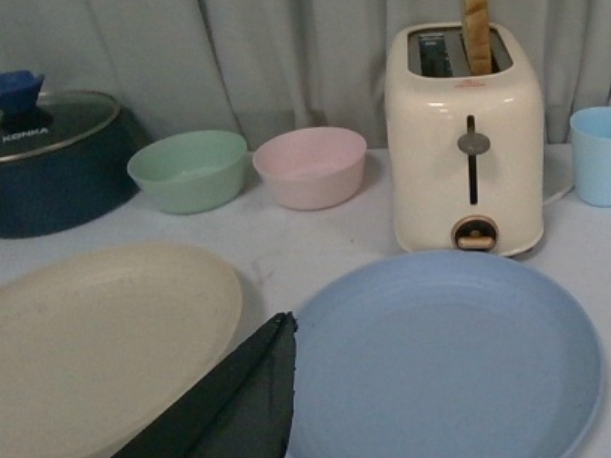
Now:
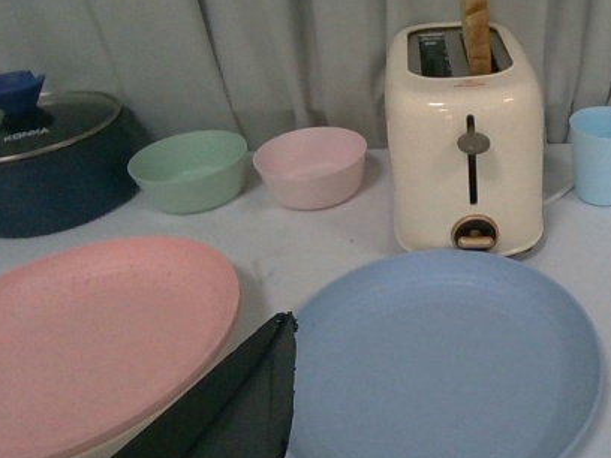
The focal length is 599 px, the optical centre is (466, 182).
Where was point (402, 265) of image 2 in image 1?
[401, 266]
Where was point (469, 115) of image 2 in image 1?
[469, 116]
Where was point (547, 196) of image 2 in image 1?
[547, 197]
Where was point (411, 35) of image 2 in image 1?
[411, 35]
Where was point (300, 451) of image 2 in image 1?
[299, 452]
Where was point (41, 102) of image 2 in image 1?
[40, 102]
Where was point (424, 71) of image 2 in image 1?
[424, 71]
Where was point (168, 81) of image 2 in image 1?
[168, 81]
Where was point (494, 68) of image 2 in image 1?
[495, 68]
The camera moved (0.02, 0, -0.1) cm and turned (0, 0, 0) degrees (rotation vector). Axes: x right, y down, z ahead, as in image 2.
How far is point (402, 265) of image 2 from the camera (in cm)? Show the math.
In image 1: (401, 266)
Lens distortion: small
Without the rotation = (401, 266) rotated by (0, 0, 0) degrees = (401, 266)
Shift in x = 401 - 402 = -1 px, too small to triangulate
Estimated depth: about 49.7 cm
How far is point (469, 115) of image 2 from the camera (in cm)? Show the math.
In image 1: (469, 116)
Lens distortion: small
Without the rotation = (469, 116) rotated by (0, 0, 0) degrees = (469, 116)
Shift in y = 116 - 115 = 1 px, too small to triangulate
Estimated depth: about 45.4 cm
